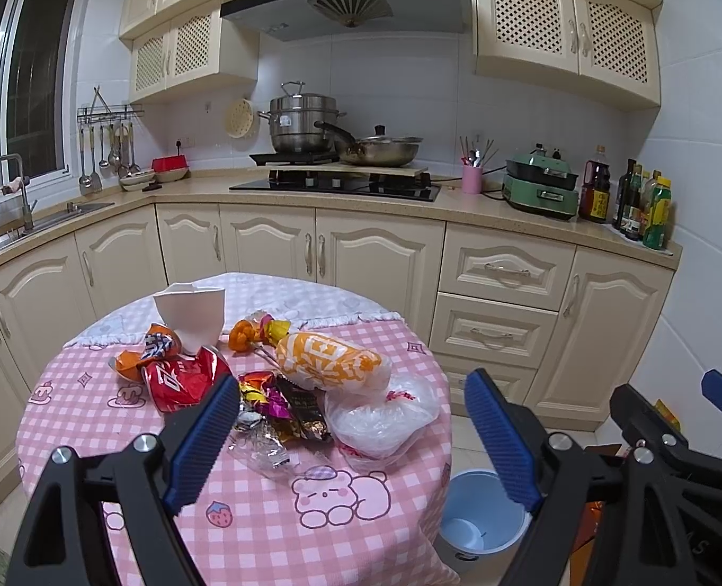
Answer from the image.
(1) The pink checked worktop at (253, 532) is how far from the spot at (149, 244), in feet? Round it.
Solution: Approx. 5 ft.
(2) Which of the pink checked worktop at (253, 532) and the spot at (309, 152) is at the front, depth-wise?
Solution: The pink checked worktop at (253, 532).
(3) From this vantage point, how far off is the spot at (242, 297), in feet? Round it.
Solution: Approx. 2 ft.
